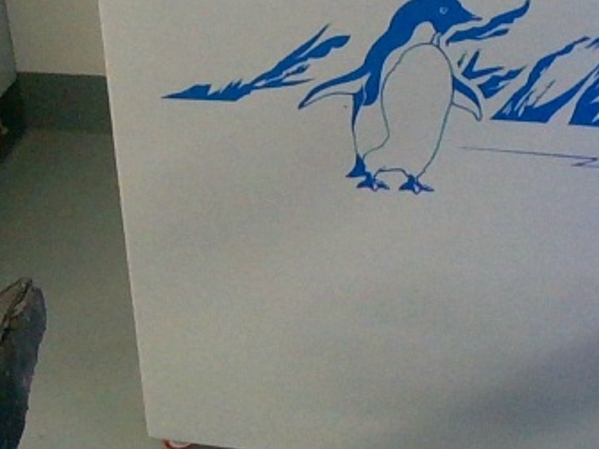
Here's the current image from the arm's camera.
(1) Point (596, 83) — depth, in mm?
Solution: around 377 mm
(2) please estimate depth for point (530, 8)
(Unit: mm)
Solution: around 357 mm
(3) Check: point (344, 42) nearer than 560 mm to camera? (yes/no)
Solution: yes
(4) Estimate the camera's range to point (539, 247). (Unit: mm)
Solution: around 439 mm
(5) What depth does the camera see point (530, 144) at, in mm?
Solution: around 401 mm
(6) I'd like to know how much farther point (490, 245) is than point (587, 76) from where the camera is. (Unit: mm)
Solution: around 68 mm
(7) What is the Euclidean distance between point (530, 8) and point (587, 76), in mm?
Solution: around 49 mm
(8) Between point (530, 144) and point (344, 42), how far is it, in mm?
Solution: around 119 mm
